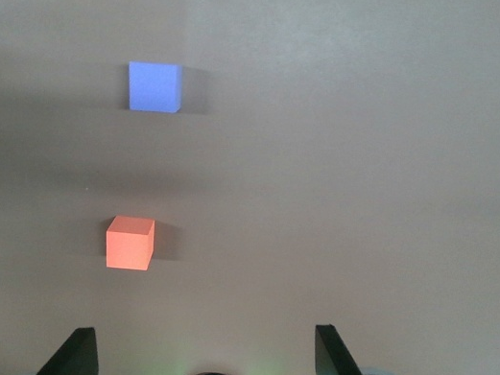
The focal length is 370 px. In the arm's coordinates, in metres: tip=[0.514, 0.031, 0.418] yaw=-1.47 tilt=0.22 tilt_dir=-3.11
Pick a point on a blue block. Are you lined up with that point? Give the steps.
Blue block: pixel (154, 81)
Spot straight below the gripper: (224, 144)
Gap right in the image ≈ -0.087 m
Gap up in the image ≈ 0.095 m
Image right, in the arm's axes = (cos(yaw), sin(yaw)) = (cos(-1.47), sin(-1.47)) = (0.101, -0.995)
Image up, in the arm's axes = (-sin(yaw), cos(yaw)) = (0.995, 0.101)
Move = gap right × image right + gap up × image up = -0.087 × (0.101, -0.995) + 0.095 × (0.995, 0.101) = (0.086, 0.096) m
New position = tip + move = (0.514, 0.031) + (0.086, 0.096) = (0.600, 0.127) m
Distance to move = √(0.086² + 0.096²) = 0.129 m
Lined up (within 0.02 m)? 0.129 ≥ 0.02, so no
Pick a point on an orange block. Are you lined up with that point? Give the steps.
Orange block: pixel (129, 234)
Spot straight below the gripper: (224, 144)
Gap right in the image ≈ -0.143 m
Gap up in the image ≈ -0.123 m
Image right, in the arm's axes = (cos(yaw), sin(yaw)) = (cos(-1.47), sin(-1.47)) = (0.101, -0.995)
Image up, in the arm's axes = (-sin(yaw), cos(yaw)) = (0.995, 0.101)
Move = gap right × image right + gap up × image up = -0.143 × (0.101, -0.995) + (-0.123) × (0.995, 0.101) = (-0.137, 0.130) m
New position = tip + move = (0.514, 0.031) + (-0.137, 0.130) = (0.377, 0.161) m
Distance to move = √((-0.137)² + 0.130²) = 0.189 m
Lined up (within 0.02 m)? 0.189 ≥ 0.02, so no
